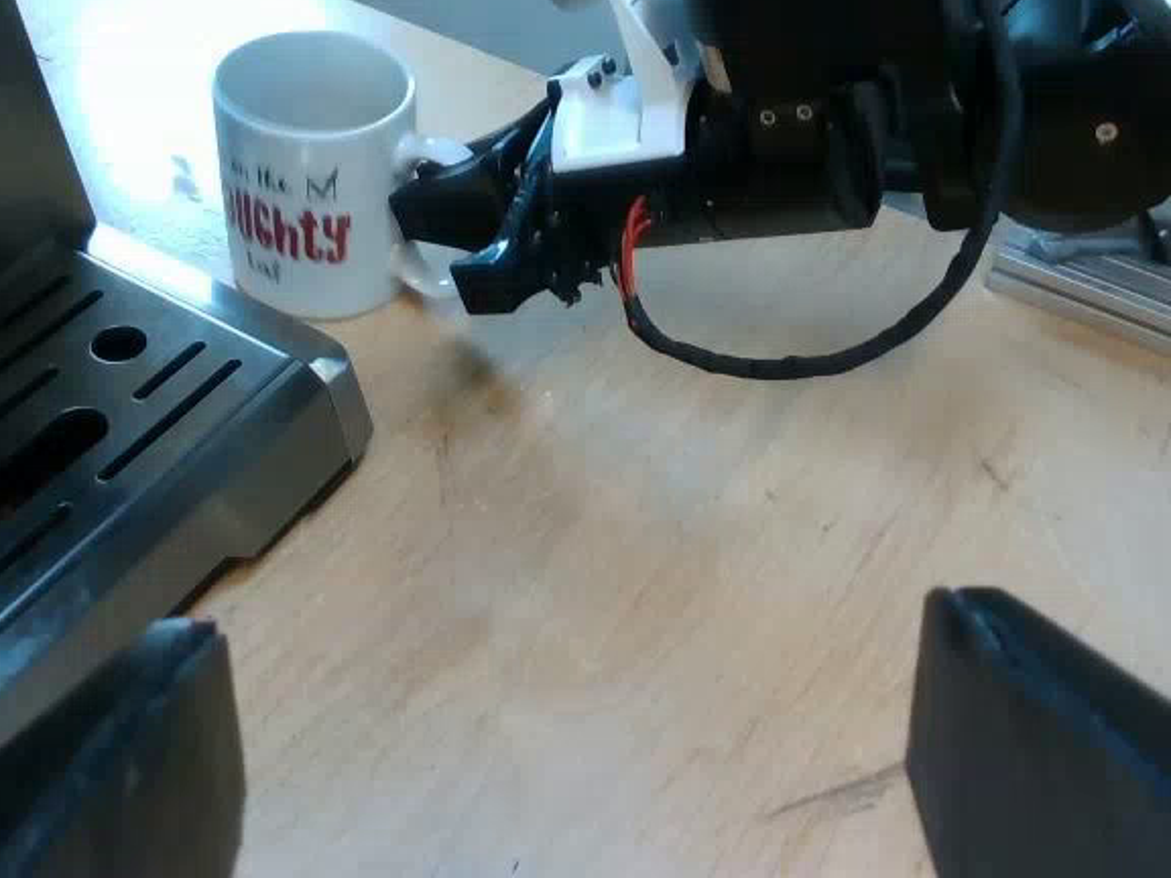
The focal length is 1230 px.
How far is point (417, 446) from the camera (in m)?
0.49
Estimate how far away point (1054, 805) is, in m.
0.09
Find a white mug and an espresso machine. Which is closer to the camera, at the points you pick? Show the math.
White mug: at (314, 106), depth ≈ 53.1 cm
Espresso machine: at (102, 425), depth ≈ 41.0 cm
Compare the depths: 41.0 < 53.1
Closer to the camera: espresso machine
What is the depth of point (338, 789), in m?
0.39
